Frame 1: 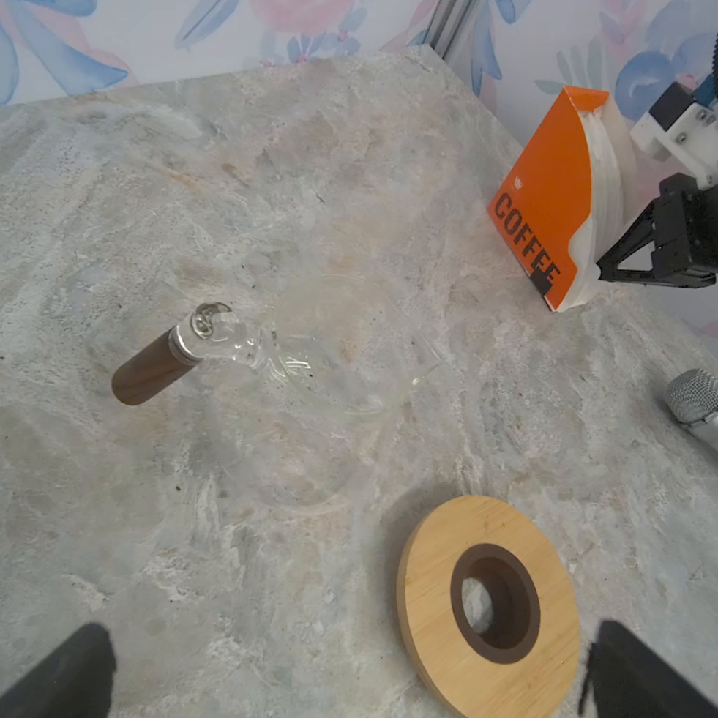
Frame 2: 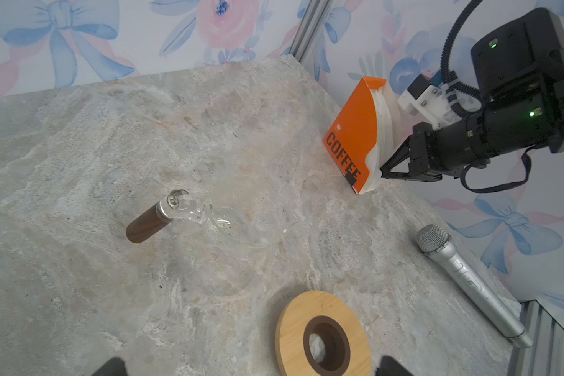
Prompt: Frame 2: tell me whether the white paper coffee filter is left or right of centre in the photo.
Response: right

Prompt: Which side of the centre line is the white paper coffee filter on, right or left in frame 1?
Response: right

